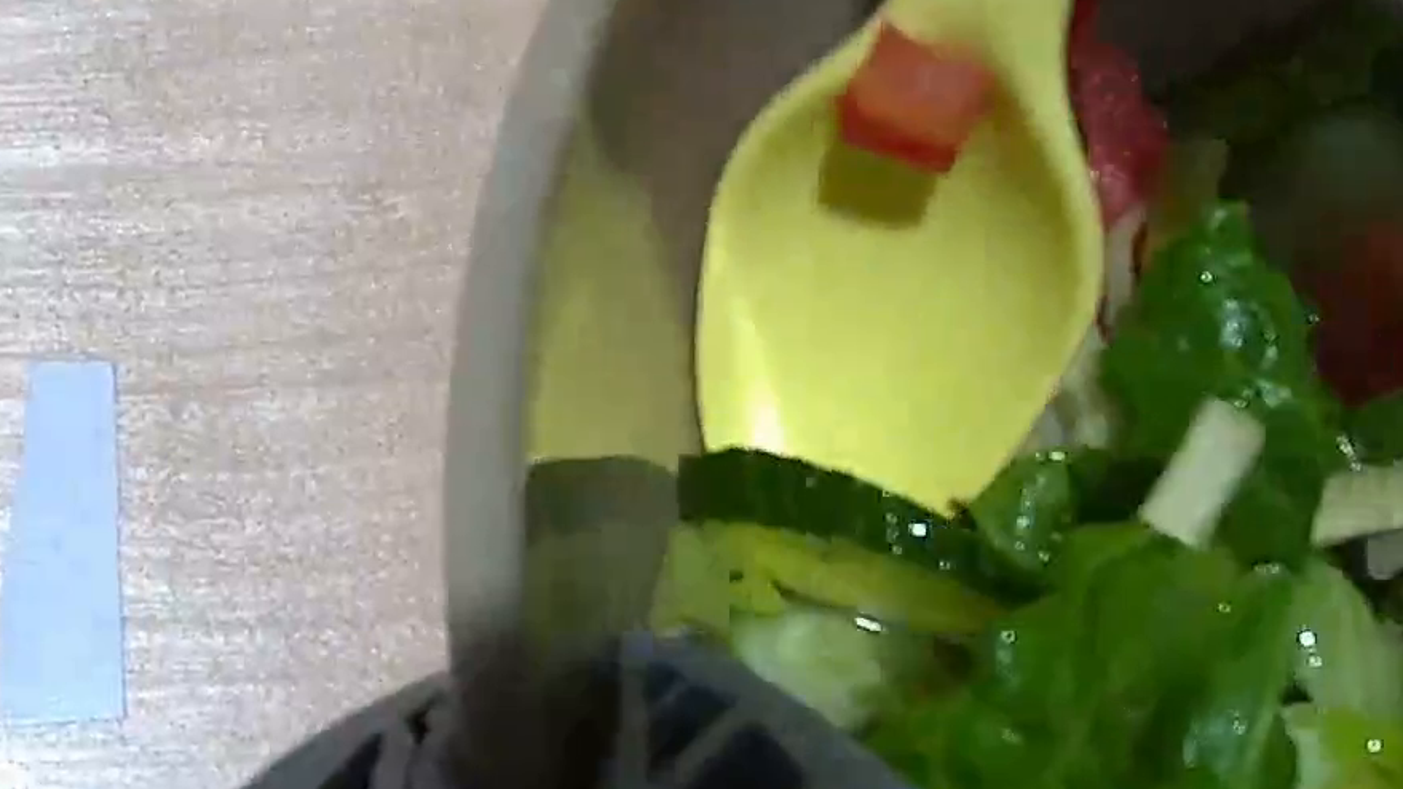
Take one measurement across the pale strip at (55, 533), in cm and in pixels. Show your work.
Real span ≈ 4.2 cm
Edges: (51, 362), (60, 729)
Apparent span = √((60 - 51)² + (729 - 362)²) = 367 px
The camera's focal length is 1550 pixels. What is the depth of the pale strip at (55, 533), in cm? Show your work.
Depth = focal length × real span / apparent span = 1550 × 4.2 / 367 = 17.7 cm
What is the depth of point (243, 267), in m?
0.192
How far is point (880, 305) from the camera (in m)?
0.159
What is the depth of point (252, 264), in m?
0.193
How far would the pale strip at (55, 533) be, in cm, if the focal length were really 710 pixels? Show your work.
Depth = focal length × real span / apparent span = 710 × 4.2 / 367 = 8.1 cm
